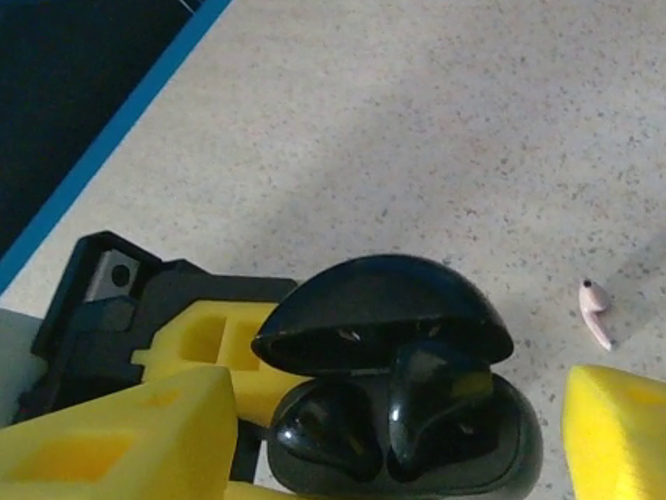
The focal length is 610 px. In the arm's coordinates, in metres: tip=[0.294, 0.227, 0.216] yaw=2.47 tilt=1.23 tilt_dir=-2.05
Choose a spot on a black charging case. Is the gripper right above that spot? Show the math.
Black charging case: pixel (425, 486)
Where the gripper would land: (406, 402)
Offset right in the image ~ -0.003 m
Offset up in the image ~ -0.009 m
Image right, in the arm's axes = (cos(yaw), sin(yaw)) = (cos(2.47), sin(2.47)) = (-0.783, 0.622)
Image up, in the arm's axes = (-sin(yaw), cos(yaw)) = (-0.622, -0.783)
Move = offset right * image right + offset up * image up = -0.003 * (-0.783, 0.622) + (-0.009) * (-0.622, -0.783) = (0.008, 0.005) m
Target = tip + move = (0.294, 0.227) + (0.008, 0.005) = (0.302, 0.232) m
Distance to move = sqrt(0.008**2 + 0.005**2) = 0.009 m
Lined up (within 0.02 m)? 0.009 < 0.02, so yes
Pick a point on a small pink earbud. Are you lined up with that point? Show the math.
Small pink earbud: pixel (596, 310)
Where the gripper would land: (406, 402)
Offset right in the image ~ 0.002 m
Offset up in the image ~ 0.107 m
Image right, in the arm's axes = (cos(yaw), sin(yaw)) = (cos(2.47), sin(2.47)) = (-0.783, 0.622)
Image up, in the arm's axes = (-sin(yaw), cos(yaw)) = (-0.622, -0.783)
Move = offset right * image right + offset up * image up = 0.002 * (-0.783, 0.622) + 0.107 * (-0.622, -0.783) = (-0.068, -0.083) m
Target = tip + move = (0.294, 0.227) + (-0.068, -0.083) = (0.226, 0.144) m
Distance to move = sqrt((-0.068)**2 + (-0.083)**2) = 0.107 m
Lined up (within 0.02 m)? 0.107 >= 0.02, so no
